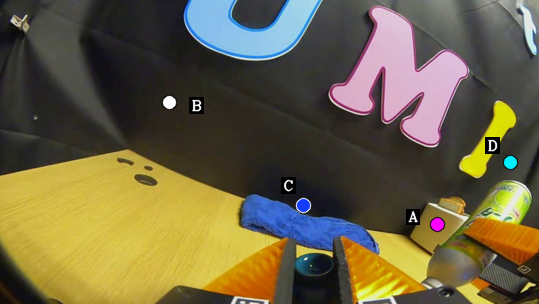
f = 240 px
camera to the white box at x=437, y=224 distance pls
Around 54.4 cm
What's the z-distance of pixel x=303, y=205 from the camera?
Around 61.3 cm
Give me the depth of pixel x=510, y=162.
Around 51.0 cm
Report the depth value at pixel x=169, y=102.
Around 53.5 cm
